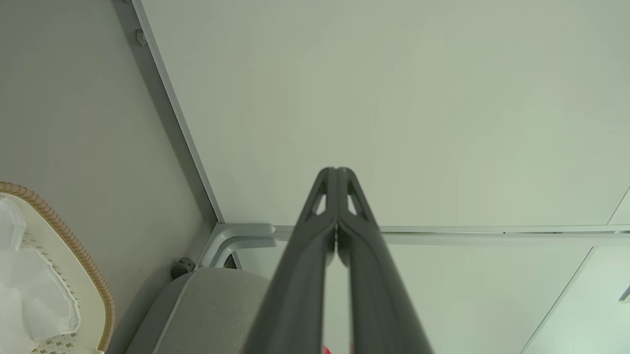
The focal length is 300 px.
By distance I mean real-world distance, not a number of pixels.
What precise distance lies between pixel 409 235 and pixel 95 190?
0.800 m

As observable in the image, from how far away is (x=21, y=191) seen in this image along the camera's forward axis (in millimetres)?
325

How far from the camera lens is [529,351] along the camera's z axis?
126.4 cm

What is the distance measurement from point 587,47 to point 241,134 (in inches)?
29.73

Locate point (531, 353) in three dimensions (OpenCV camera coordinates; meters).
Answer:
(0.951, 0.778, 1.268)

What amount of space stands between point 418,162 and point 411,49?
28.8 cm

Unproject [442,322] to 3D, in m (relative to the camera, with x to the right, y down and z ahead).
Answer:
(0.510, 0.582, 1.187)

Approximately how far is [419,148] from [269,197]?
1.447 ft

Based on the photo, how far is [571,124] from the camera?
2.018 feet

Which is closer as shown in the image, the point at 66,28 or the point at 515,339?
the point at 66,28

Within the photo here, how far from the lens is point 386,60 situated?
0.598 meters

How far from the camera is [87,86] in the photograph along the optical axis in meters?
0.562

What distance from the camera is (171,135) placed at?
81.5 centimetres

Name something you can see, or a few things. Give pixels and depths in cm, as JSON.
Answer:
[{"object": "seat", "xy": [211, 323], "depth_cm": 63.1}, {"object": "basket", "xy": [58, 230], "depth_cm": 37.6}]

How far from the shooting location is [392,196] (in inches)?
32.64

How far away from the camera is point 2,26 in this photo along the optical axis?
1.362 ft

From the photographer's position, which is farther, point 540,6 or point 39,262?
point 540,6

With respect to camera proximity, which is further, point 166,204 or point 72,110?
point 166,204
